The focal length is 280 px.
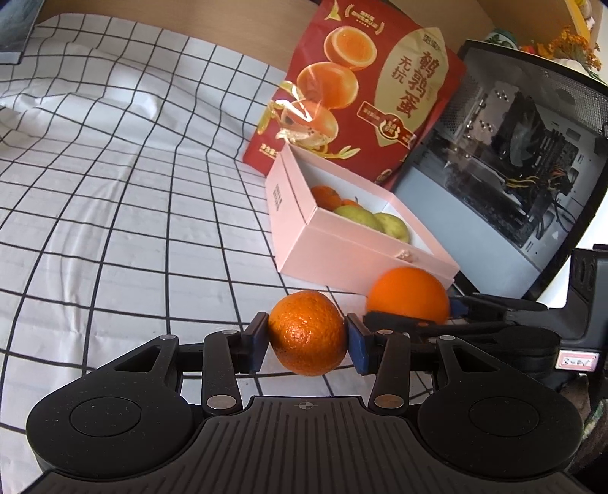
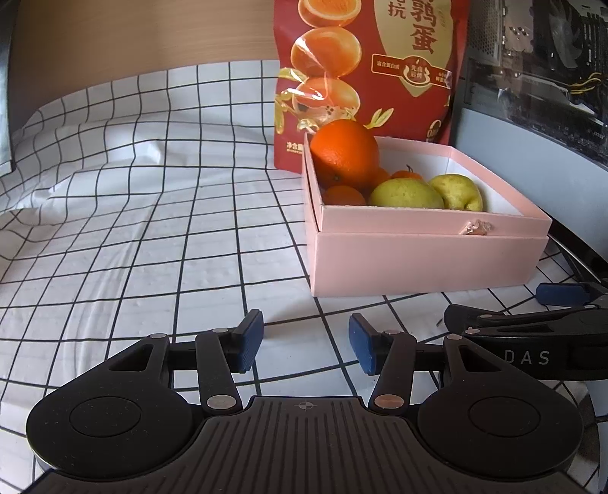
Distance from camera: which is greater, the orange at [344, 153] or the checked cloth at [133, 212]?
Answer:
As for the orange at [344, 153] and the checked cloth at [133, 212], the farther away is the checked cloth.
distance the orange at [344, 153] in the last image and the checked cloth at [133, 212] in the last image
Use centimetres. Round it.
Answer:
Taking depth into account, the orange at [344, 153] in the last image and the checked cloth at [133, 212] in the last image are 25 cm apart.
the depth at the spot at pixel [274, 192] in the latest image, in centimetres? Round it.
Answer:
The spot at pixel [274, 192] in the latest image is at a depth of 33 cm.
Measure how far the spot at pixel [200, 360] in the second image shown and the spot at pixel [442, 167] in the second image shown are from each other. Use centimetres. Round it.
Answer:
The straight-line distance between the spot at pixel [200, 360] in the second image shown and the spot at pixel [442, 167] in the second image shown is 37 cm.
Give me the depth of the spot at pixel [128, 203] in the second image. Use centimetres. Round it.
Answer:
The camera is separated from the spot at pixel [128, 203] in the second image by 31 cm.
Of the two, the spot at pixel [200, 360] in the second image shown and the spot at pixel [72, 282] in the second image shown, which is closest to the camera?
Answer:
Of the spot at pixel [200, 360] in the second image shown and the spot at pixel [72, 282] in the second image shown, the lower depth value goes to the spot at pixel [200, 360] in the second image shown.
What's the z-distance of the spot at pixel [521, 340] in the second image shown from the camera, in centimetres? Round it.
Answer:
The spot at pixel [521, 340] in the second image shown sits 9 cm from the camera.
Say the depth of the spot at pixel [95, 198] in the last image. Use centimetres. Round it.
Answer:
The spot at pixel [95, 198] in the last image lies at roughly 29 cm from the camera.
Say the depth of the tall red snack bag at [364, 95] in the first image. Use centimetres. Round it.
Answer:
The distance from the camera to the tall red snack bag at [364, 95] in the first image is 37 cm.
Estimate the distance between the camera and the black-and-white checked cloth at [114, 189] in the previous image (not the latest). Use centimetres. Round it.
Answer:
Relative to the camera, the black-and-white checked cloth at [114, 189] in the previous image (not the latest) sits at a depth of 22 cm.
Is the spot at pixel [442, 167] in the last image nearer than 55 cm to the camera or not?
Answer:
Yes
